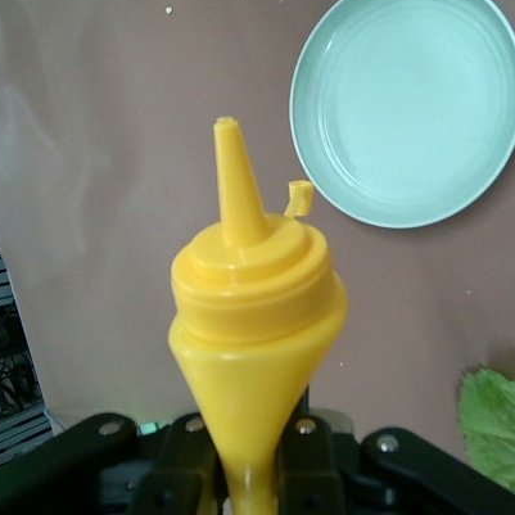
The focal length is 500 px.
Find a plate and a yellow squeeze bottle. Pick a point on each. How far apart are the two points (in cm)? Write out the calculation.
Plate: pixel (407, 96), depth ≈ 40.7 cm
Yellow squeeze bottle: pixel (260, 296), depth ≈ 10.7 cm
Difference across the image ≈ 14.2 cm
Depth difference = 40.7 - 10.7 = 30.0 cm
Straight-line distance = sqrt(difference across the image^2 + depth difference^2) = sqrt(14.2^2 + 30.0^2) = 33.2 cm
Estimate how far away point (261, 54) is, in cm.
49.1
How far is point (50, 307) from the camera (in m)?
0.738
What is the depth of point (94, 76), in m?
0.636
